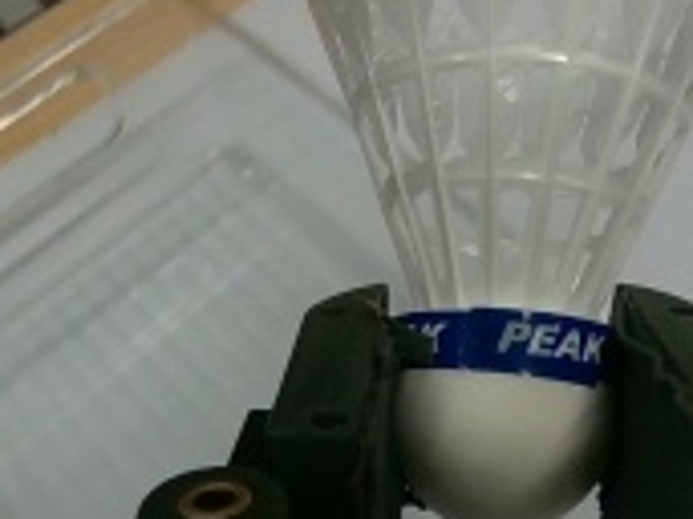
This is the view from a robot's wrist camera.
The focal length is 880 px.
What's farther from the viewpoint: pixel (488, 435) or pixel (34, 253)?
=> pixel (34, 253)
What's farther from the viewpoint: pixel (180, 216) or pixel (415, 464)?
=> pixel (180, 216)
What's farther from the viewpoint: pixel (111, 512) or pixel (26, 318)?
=> pixel (26, 318)
Would you say pixel (95, 354) lies more than 0.2 m from where the camera is? Reply YES or NO.
=> YES
